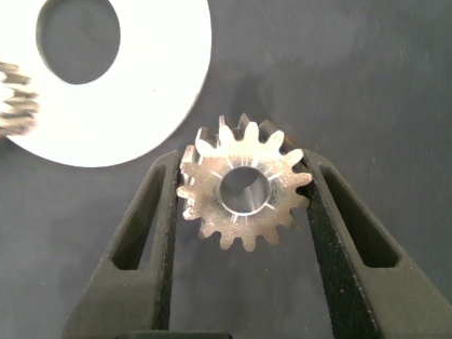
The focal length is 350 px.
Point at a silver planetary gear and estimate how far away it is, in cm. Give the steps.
Pixel: (243, 214)
Endpoints: (181, 159), (294, 208)
Size in pixels = √((294 − 181)² + (208 − 159)²) = 123 px
True size ≈ 3.8 cm
Depth = focal length × true size ÷ size in pixels = 350 × 3.8 ÷ 123 = 10.8 cm
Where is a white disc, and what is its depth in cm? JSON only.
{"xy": [109, 118], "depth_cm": 19.1}
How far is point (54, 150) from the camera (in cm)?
19.8
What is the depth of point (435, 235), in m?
0.197
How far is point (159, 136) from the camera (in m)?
0.190
